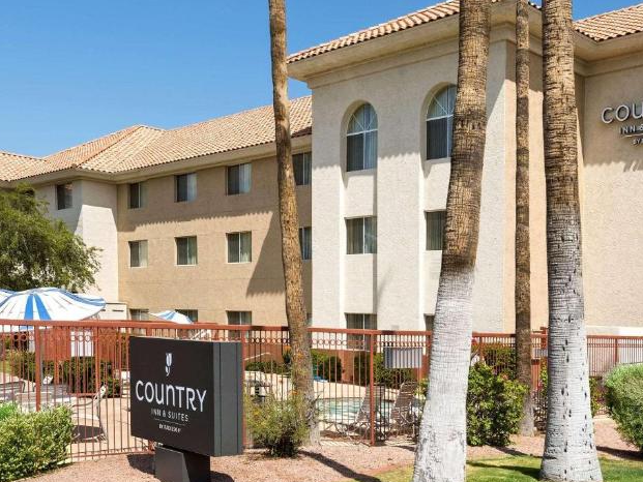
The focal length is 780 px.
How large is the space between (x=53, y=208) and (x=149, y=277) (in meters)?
6.56

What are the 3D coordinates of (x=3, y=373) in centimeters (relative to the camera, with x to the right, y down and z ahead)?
(-516, 216, 1268)

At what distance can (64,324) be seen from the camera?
11.9 m

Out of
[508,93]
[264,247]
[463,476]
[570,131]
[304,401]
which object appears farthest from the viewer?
[264,247]

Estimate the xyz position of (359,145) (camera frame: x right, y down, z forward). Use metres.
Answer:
(1.35, -3.36, 27.18)

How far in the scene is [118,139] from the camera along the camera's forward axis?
42511mm

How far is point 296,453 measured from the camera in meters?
12.3

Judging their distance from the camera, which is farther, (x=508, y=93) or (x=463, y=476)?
(x=508, y=93)

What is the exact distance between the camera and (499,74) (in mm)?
22525

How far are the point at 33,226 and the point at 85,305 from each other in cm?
1451

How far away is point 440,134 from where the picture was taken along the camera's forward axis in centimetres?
2466

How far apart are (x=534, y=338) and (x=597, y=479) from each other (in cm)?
929

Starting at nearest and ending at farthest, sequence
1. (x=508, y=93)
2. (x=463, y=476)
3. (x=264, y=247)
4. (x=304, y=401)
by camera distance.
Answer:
(x=463, y=476) → (x=304, y=401) → (x=508, y=93) → (x=264, y=247)

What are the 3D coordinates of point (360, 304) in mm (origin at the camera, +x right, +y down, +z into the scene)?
(1356, 2189, 26705)

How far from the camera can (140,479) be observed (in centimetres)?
1087

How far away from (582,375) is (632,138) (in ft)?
51.1

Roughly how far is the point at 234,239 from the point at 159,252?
5.62 meters

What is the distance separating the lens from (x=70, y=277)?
115ft

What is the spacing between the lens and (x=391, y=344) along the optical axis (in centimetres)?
1451

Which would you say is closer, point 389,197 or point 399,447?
point 399,447

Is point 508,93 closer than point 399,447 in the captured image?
No

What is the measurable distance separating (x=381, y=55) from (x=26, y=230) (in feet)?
56.3

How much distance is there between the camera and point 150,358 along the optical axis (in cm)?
1126
